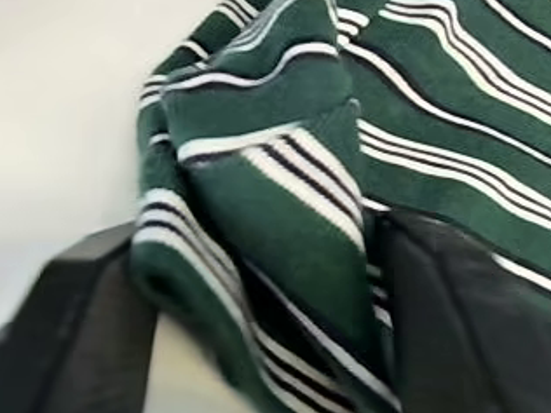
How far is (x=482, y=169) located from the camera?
0.119 meters

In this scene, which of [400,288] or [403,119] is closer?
[400,288]

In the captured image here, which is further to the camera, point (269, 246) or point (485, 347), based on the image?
point (269, 246)

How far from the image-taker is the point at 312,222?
0.285 ft

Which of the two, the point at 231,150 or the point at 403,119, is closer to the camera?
the point at 231,150

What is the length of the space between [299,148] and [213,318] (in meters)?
0.031

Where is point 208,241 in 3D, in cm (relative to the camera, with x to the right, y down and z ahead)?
(-1.1, 0.6, 8.6)

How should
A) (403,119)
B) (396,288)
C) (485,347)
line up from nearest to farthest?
(485,347)
(396,288)
(403,119)

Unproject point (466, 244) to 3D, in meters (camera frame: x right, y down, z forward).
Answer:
(0.028, 0.006, 0.078)

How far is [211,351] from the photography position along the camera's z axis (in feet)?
0.291

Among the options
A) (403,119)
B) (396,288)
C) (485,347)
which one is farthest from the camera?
(403,119)

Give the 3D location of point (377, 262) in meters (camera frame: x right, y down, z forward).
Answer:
(0.018, 0.010, 0.095)

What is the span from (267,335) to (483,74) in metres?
0.086

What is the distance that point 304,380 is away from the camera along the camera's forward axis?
0.092m

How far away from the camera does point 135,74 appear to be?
113mm

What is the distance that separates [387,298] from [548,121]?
0.247 feet

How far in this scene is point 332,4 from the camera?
115 millimetres

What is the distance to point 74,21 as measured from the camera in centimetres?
11.8

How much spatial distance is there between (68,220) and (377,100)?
6.9 centimetres

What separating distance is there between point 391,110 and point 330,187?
0.128 ft

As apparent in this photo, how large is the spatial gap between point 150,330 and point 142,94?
0.164ft

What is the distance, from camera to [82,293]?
0.231ft

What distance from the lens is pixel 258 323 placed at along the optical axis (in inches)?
3.52
